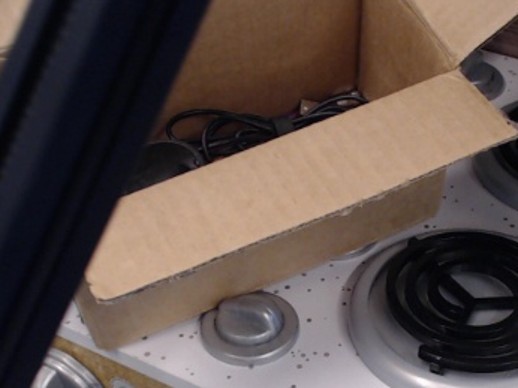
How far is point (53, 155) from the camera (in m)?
0.153
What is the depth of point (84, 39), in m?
0.146
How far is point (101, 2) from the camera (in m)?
0.144
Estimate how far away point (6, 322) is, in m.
0.165
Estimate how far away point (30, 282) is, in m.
0.164
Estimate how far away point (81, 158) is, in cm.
15.7
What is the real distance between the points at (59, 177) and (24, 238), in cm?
1.2
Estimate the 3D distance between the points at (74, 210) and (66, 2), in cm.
3.5
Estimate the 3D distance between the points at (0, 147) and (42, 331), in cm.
3.6
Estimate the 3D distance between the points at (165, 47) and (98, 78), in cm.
1.3
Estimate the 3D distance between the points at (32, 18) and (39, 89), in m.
0.013
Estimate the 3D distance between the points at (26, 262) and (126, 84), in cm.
3.6
